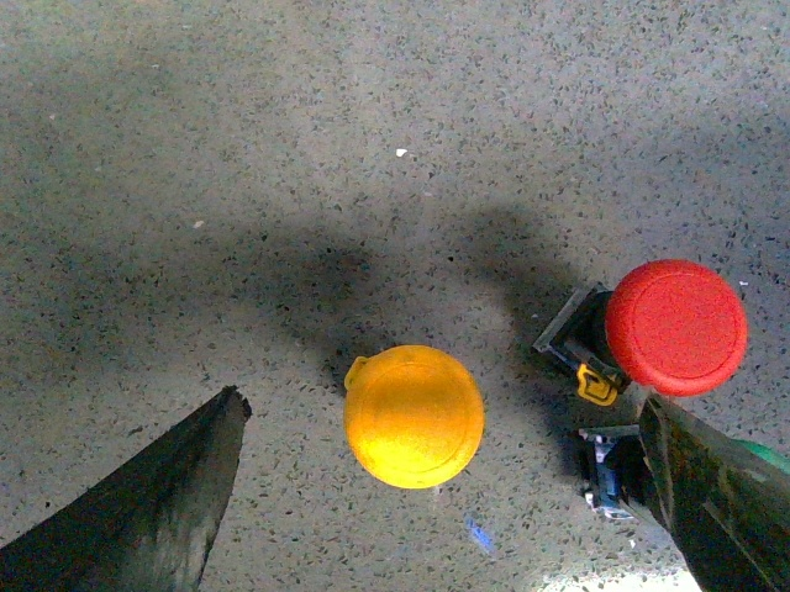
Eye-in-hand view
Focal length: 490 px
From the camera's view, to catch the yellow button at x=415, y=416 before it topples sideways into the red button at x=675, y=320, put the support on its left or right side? right
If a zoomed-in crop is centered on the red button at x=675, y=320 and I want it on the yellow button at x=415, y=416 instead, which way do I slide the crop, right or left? left
